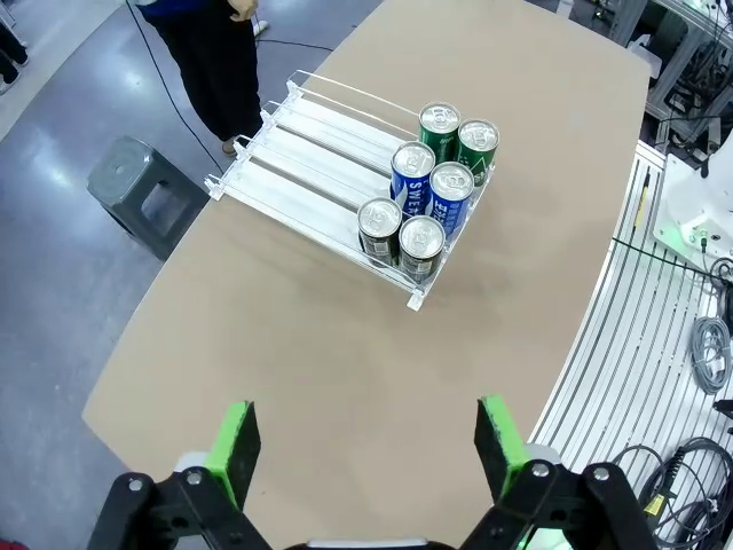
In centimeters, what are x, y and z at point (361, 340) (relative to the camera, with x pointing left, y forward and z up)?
(0.9, 55.3, -8.4)

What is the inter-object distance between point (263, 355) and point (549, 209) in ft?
1.565

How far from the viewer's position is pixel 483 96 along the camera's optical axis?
65.7 cm

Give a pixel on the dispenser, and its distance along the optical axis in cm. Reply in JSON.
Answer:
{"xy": [310, 160], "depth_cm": 63.6}

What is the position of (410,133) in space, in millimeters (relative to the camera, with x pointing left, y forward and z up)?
(-69, 639, 235)

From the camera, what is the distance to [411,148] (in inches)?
18.73

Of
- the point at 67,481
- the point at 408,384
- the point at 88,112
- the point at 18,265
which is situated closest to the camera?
the point at 408,384

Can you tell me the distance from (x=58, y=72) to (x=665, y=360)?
3.559 metres

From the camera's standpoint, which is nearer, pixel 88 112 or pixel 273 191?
pixel 273 191

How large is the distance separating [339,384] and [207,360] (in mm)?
195

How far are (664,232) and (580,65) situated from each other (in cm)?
38.0

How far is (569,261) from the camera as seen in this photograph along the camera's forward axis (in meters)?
0.566

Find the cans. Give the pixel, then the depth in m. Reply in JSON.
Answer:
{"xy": [430, 189], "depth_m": 0.462}

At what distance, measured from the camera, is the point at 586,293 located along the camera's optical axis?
21.67 inches

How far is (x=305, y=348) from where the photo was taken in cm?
55.4

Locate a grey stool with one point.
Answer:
(150,195)

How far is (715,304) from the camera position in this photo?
2.146 feet

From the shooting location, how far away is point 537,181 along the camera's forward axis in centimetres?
60.5

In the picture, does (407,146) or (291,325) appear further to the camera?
(291,325)

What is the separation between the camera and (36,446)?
1.333m
